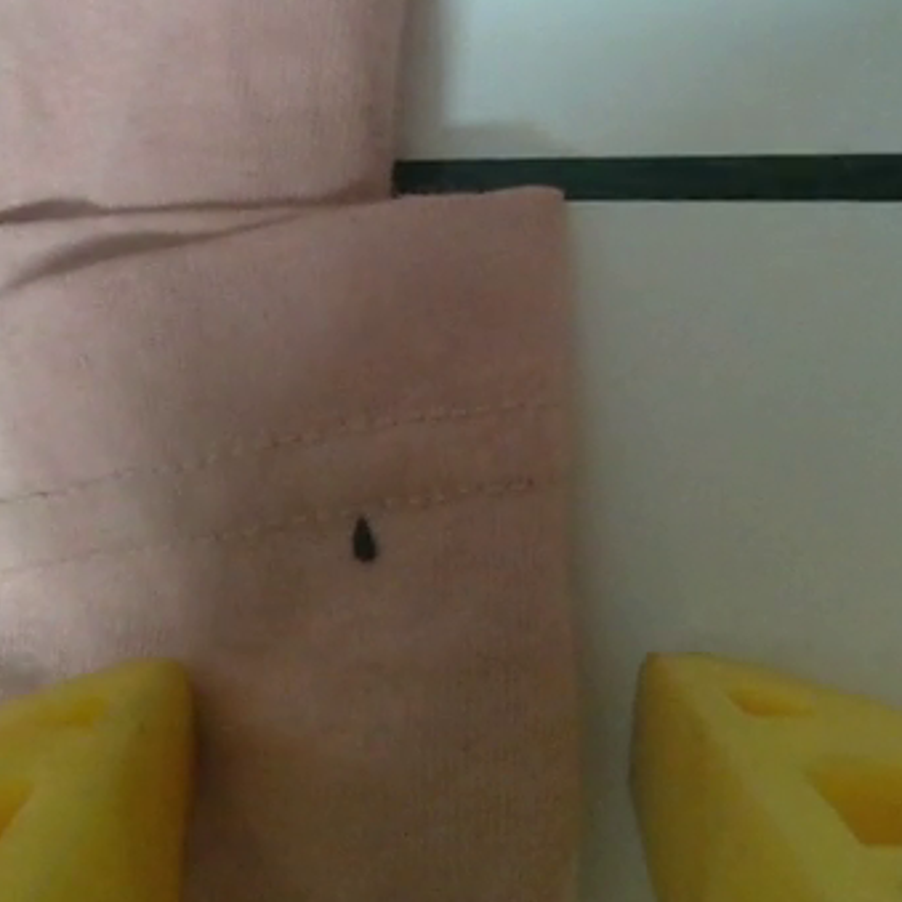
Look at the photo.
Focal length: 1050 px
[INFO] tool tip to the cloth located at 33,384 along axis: 2.7 cm
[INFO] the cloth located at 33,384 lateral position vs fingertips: Left 3.9 cm
